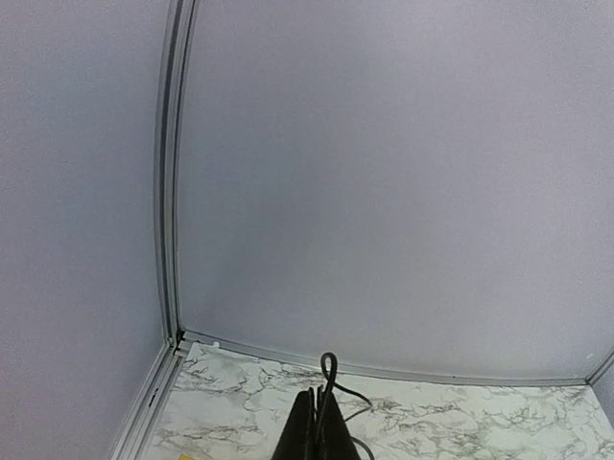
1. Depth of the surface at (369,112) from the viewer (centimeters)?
41.6
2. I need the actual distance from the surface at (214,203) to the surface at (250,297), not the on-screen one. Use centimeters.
19.0
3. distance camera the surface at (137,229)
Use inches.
17.5
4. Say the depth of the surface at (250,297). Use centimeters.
58.2
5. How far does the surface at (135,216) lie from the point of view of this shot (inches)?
16.8
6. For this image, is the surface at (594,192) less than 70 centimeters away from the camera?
Yes
